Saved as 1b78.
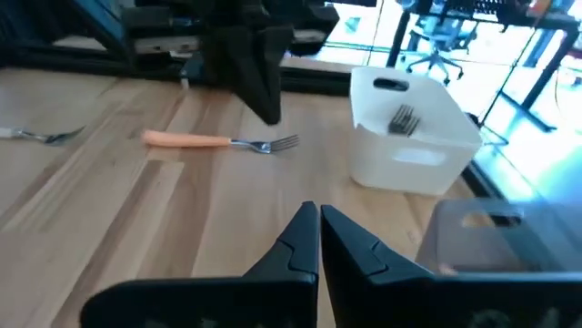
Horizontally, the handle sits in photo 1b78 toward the left.
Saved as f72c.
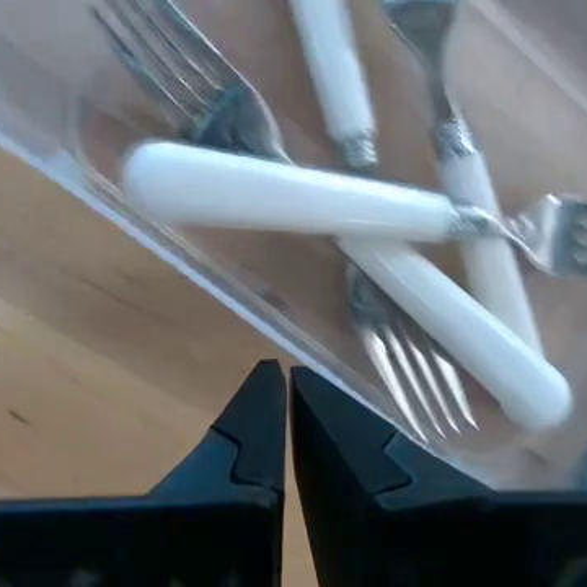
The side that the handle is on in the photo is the right.
